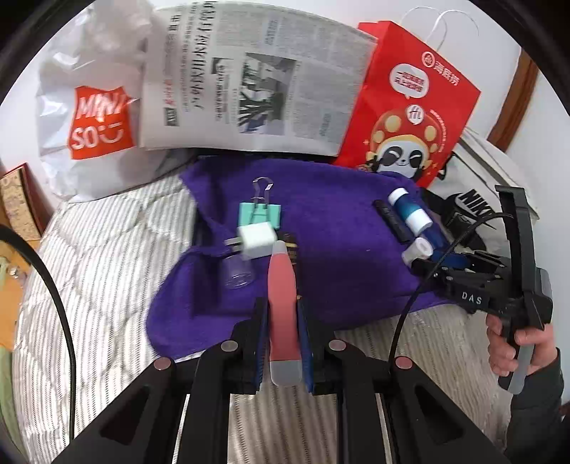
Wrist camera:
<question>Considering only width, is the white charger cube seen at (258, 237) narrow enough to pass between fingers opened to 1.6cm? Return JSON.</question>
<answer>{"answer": false}</answer>
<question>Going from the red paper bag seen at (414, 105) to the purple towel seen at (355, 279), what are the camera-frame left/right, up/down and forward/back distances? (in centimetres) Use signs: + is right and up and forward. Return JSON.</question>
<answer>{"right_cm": -12.2, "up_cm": -24.6, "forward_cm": -1.3}</answer>
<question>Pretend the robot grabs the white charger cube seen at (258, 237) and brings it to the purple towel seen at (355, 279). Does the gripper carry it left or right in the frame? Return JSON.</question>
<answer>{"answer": "right"}</answer>
